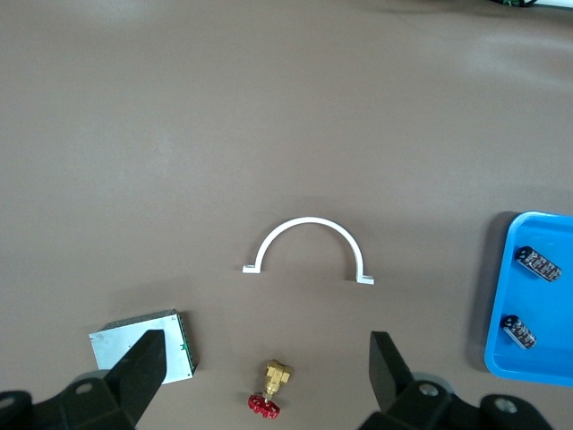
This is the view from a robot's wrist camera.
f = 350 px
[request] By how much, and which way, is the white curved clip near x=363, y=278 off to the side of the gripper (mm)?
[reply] About 121 mm to the right, I think.
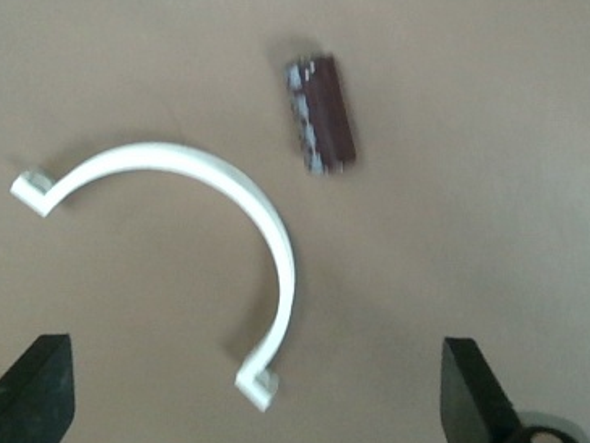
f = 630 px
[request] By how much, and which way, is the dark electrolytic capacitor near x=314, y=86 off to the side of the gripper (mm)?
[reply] About 20 mm to the right, I think.
